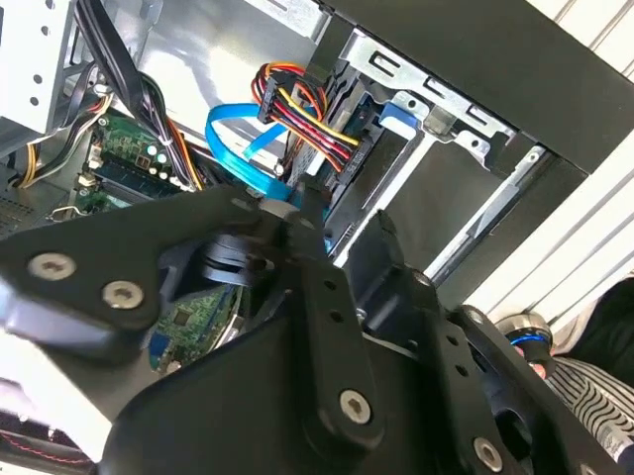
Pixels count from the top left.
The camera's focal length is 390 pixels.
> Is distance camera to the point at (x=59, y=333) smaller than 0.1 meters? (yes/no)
yes
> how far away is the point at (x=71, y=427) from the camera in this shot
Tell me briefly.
The depth is 0.063 meters.
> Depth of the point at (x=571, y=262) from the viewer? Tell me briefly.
The depth is 0.414 meters.
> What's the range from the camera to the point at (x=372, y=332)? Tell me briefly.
I'd say 0.123 meters.
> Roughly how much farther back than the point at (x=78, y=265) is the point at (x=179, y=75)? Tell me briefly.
Something like 0.245 meters.
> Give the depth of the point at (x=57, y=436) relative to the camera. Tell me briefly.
Estimated at 0.324 meters.
